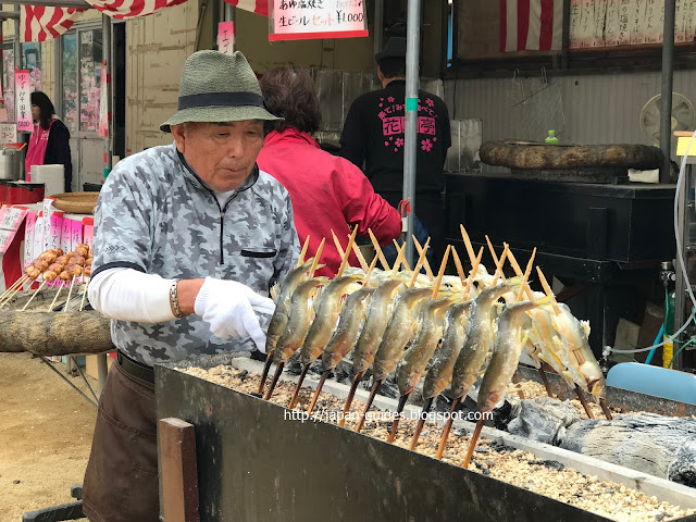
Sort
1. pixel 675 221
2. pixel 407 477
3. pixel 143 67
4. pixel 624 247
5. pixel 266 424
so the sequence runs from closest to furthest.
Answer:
1. pixel 407 477
2. pixel 266 424
3. pixel 675 221
4. pixel 624 247
5. pixel 143 67

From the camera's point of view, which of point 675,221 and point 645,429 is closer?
point 645,429

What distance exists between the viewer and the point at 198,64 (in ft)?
8.75

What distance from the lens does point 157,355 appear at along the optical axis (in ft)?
8.95

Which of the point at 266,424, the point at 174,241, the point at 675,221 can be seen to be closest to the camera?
the point at 266,424

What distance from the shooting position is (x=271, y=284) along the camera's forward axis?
2969 mm

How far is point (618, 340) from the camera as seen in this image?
5699mm

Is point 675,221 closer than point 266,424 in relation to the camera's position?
No

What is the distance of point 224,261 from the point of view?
9.05ft

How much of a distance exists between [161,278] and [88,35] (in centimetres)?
1056

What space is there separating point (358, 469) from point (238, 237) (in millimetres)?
1037

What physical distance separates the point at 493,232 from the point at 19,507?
3.62m

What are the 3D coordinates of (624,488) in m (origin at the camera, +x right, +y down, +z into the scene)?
(0.55, 0.45, 1.75)

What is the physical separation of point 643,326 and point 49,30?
18.9 feet

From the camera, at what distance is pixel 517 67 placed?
8.18 meters

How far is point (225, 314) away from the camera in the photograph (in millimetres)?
2305

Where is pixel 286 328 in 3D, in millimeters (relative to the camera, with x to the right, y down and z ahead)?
(-162, 179, 2324)

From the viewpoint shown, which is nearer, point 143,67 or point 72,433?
point 72,433

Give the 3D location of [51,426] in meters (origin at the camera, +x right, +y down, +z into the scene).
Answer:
(-1.99, 1.11, 5.93)

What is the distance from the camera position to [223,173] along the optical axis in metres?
2.65

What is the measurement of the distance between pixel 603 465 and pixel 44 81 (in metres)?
13.0

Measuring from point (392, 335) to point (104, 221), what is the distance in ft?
3.16

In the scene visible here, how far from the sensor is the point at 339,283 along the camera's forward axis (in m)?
2.32
